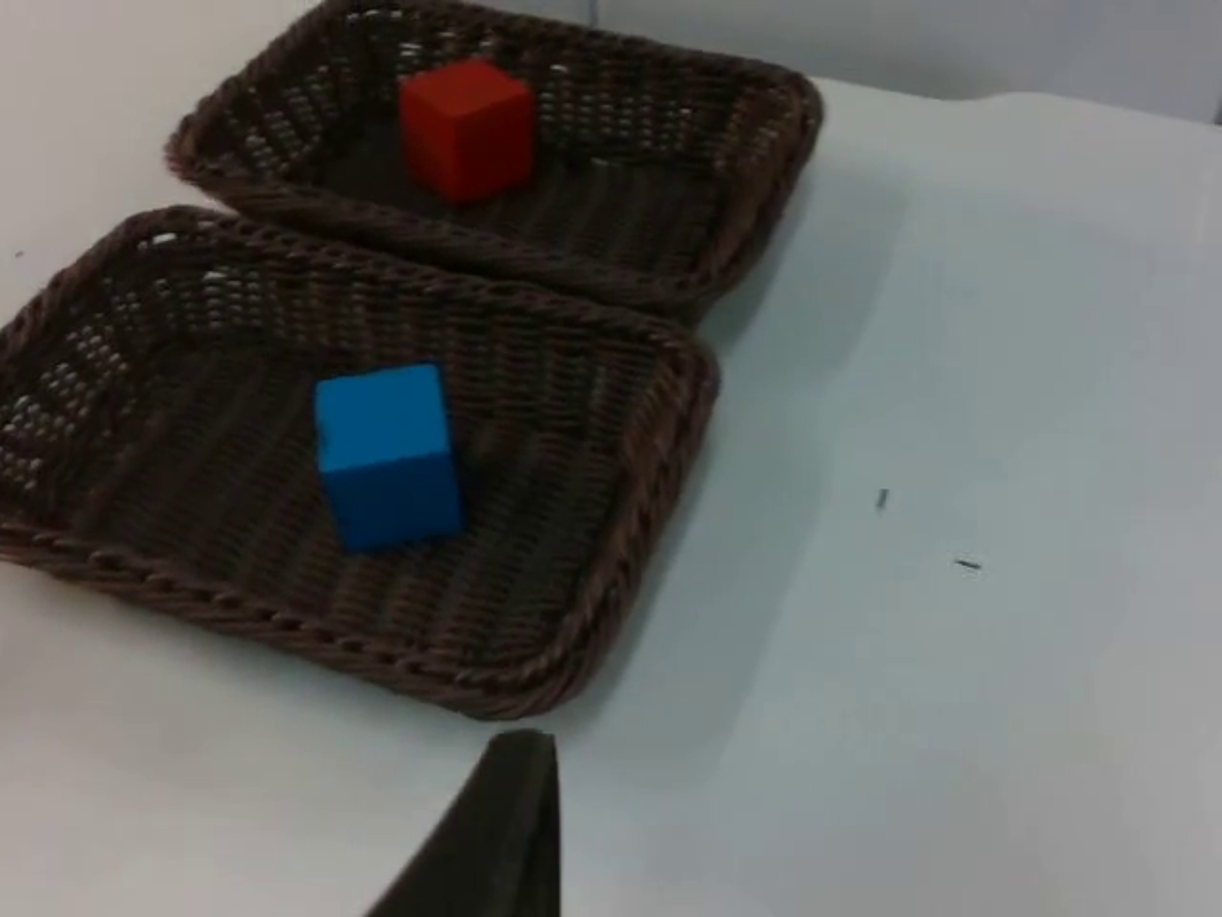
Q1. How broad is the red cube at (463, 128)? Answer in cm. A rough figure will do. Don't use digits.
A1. seven centimetres

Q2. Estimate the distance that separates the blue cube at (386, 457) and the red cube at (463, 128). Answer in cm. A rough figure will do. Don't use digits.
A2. twenty-two centimetres

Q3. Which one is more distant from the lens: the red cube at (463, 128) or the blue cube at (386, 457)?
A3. the red cube

